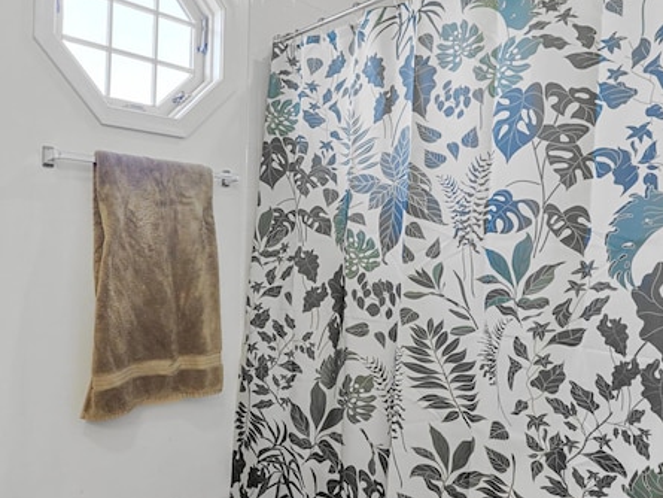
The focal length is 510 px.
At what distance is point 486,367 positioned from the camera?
132 centimetres

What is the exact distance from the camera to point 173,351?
1.58m

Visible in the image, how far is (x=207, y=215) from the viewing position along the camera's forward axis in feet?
5.43

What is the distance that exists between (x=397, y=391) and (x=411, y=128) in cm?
74

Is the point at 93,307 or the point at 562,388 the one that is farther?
the point at 93,307

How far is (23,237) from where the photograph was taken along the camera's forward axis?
4.32 feet

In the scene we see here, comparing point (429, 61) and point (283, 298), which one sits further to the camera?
point (283, 298)

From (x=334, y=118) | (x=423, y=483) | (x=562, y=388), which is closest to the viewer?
(x=562, y=388)

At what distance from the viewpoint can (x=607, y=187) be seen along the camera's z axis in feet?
3.73

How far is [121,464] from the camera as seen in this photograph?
1.53 meters

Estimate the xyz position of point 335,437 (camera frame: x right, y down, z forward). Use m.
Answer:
(0.01, 0.62, 1.66)

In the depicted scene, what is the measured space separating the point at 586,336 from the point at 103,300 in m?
1.23

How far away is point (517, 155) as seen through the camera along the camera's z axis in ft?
4.16

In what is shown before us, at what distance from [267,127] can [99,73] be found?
1.96 feet

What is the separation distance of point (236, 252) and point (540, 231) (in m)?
1.02

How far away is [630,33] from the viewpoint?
1.12 meters

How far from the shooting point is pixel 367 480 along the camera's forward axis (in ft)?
5.10

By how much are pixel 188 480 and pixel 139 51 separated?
1.46 metres

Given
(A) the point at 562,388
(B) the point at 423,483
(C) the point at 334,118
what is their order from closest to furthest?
(A) the point at 562,388, (B) the point at 423,483, (C) the point at 334,118

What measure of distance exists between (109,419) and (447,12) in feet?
4.93

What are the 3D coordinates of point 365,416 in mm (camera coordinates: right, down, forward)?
(100, 514, 1564)

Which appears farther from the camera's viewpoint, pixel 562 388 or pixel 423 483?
pixel 423 483

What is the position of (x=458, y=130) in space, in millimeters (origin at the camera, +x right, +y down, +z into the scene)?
(328, -312, 1393)
